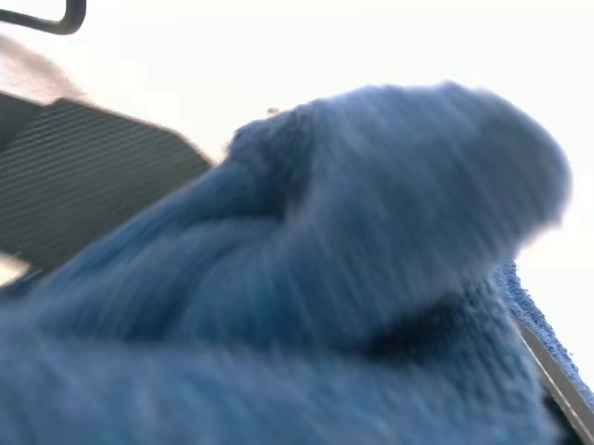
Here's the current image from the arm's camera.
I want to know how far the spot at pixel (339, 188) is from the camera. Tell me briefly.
Relative to the camera, the spot at pixel (339, 188) sits at a depth of 6.2 centimeters.
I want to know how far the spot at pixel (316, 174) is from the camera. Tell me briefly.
Relative to the camera, the spot at pixel (316, 174) sits at a depth of 6.5 centimeters.
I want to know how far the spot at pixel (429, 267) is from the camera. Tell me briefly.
Relative to the camera, the spot at pixel (429, 267) sits at a depth of 6.7 centimeters.
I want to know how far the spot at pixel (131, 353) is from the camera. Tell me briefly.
Relative to the camera, the spot at pixel (131, 353) sits at a depth of 5.5 centimeters.
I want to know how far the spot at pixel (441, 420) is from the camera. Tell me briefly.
Relative to the camera, the spot at pixel (441, 420) sits at a depth of 5.5 centimeters.
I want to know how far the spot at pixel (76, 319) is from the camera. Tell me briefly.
Relative to the camera, the spot at pixel (76, 319) sits at a depth of 5.7 centimeters.
